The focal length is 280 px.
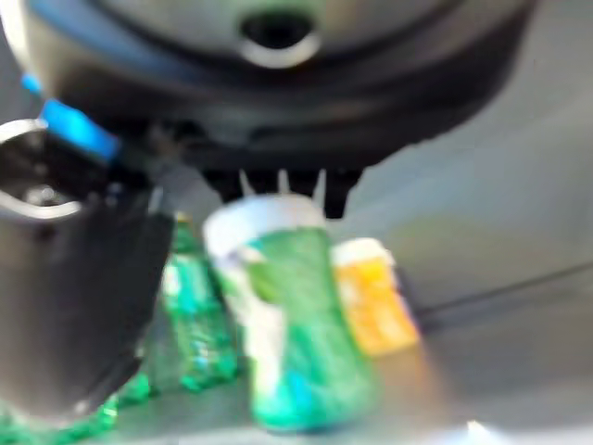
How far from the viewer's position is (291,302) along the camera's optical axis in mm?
87

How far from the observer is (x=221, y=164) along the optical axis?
0.223 feet

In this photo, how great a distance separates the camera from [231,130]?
0.056m

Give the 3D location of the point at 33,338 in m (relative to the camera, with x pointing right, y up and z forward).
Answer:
(-0.059, -0.024, 0.063)

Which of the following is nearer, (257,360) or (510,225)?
(257,360)

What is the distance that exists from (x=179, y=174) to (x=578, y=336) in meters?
0.118

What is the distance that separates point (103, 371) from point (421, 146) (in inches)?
10.14

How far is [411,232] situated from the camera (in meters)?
0.248

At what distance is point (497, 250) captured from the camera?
0.731ft

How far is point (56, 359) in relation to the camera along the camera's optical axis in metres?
0.066

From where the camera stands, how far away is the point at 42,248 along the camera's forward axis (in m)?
0.048

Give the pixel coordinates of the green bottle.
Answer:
(297, 333)

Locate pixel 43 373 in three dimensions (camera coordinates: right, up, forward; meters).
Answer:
(-0.062, -0.034, 0.068)

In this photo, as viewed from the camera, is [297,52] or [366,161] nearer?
[297,52]

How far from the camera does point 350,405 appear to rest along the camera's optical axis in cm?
7.4

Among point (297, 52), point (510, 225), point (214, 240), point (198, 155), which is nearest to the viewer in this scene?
point (297, 52)

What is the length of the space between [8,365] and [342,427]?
3.29 inches

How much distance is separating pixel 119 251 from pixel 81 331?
26mm
